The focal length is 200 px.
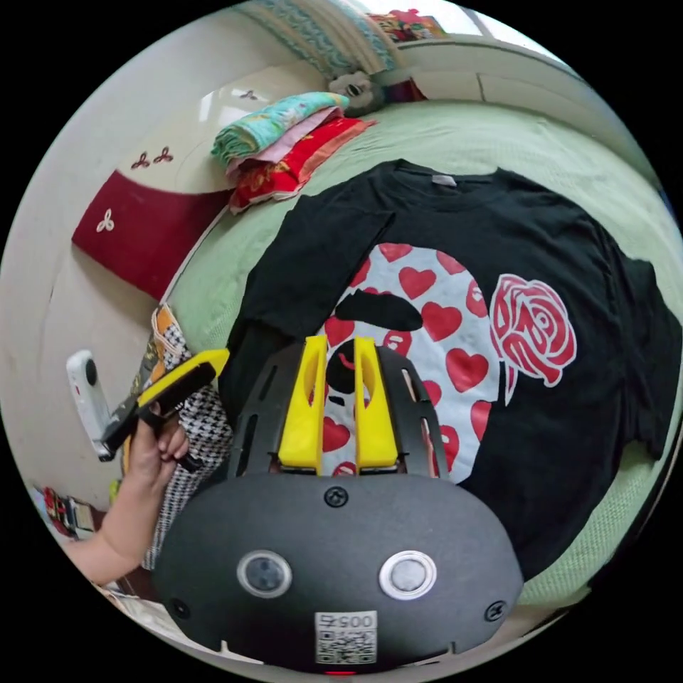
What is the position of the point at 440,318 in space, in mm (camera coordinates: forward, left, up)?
(181, -94, 27)

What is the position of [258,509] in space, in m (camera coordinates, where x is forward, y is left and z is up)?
(0.040, 0.024, -0.045)

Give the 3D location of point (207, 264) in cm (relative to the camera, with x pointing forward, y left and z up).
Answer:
(54.1, 45.9, 27.2)

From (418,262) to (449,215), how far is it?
0.294 feet

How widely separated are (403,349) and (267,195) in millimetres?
675

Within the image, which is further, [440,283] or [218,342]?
[218,342]

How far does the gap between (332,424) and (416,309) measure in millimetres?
150

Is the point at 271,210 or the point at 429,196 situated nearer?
the point at 429,196

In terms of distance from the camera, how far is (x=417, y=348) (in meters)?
0.184

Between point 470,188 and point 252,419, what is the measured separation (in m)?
0.367

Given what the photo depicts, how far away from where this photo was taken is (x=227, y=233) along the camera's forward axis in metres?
0.590

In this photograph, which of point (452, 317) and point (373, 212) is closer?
point (452, 317)

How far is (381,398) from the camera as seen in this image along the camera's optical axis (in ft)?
0.268

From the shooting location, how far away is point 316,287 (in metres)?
0.253

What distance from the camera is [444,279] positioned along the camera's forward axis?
0.188 m

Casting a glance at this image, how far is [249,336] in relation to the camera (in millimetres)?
306

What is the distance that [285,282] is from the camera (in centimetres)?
28.0

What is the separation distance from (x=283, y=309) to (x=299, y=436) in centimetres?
23.5

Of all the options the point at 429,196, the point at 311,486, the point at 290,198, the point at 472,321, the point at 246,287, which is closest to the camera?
the point at 311,486

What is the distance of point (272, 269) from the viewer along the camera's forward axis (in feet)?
0.980

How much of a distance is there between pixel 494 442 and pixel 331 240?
0.301 m

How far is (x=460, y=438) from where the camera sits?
14.1 centimetres

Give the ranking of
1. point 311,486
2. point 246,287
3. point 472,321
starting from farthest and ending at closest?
point 246,287, point 472,321, point 311,486
